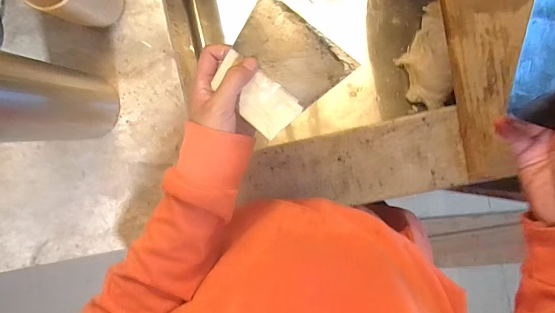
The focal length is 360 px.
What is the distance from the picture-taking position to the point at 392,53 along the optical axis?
637 millimetres

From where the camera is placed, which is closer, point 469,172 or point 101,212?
point 469,172

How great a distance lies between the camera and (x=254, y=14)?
0.32 metres

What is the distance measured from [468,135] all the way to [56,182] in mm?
531

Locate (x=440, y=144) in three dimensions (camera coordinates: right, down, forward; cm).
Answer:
(19.4, -1.4, 43.0)

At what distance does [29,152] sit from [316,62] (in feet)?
1.39

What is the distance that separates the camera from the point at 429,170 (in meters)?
0.43

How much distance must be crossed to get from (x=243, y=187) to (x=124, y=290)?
7.39 inches

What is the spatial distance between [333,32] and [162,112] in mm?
547

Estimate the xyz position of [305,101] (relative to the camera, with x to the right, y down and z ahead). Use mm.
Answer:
(24, -49, 314)

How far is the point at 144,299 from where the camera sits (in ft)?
1.02

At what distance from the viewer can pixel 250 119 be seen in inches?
12.65

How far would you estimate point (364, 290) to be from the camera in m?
0.28

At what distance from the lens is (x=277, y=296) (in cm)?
28.1

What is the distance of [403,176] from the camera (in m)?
0.44

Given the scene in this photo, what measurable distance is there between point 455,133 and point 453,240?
3.317ft

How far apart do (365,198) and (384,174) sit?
3.8 cm

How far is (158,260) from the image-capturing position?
0.31 metres

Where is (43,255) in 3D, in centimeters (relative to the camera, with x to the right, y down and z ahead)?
(-33.1, 14.0, 49.6)

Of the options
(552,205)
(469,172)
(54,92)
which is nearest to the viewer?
(552,205)

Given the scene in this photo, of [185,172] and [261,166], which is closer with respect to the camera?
[185,172]

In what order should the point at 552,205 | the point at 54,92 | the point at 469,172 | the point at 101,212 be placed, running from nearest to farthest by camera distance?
the point at 552,205, the point at 54,92, the point at 469,172, the point at 101,212

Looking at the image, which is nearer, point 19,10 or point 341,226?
point 341,226
